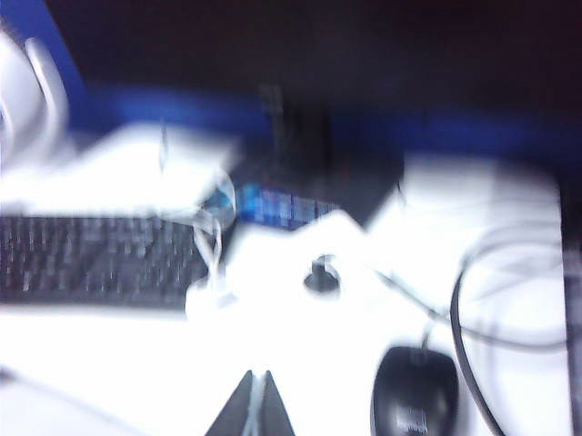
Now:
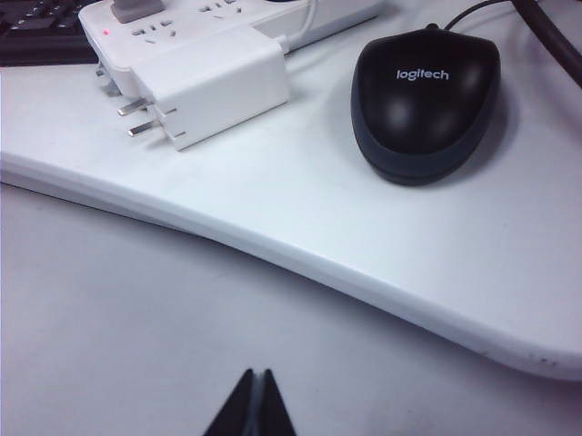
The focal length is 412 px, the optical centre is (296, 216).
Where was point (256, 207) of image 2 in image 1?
out of view
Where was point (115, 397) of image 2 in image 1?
out of view
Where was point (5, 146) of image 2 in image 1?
[135, 415]
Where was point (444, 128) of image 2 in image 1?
out of view
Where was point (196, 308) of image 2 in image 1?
out of view
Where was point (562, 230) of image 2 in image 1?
out of view
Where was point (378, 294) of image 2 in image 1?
out of view
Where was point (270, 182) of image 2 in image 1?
out of view
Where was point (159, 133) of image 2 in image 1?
hidden
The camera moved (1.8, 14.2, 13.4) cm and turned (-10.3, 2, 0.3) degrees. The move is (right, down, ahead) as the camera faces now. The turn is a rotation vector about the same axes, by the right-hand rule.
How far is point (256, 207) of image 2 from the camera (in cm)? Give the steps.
Same point in image 1: out of view, so can't triangulate
Depth by eye ≈ 17.7 cm
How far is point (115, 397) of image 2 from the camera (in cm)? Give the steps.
Same point in image 1: out of view, so can't triangulate
Depth by eye ≈ 17.8 cm
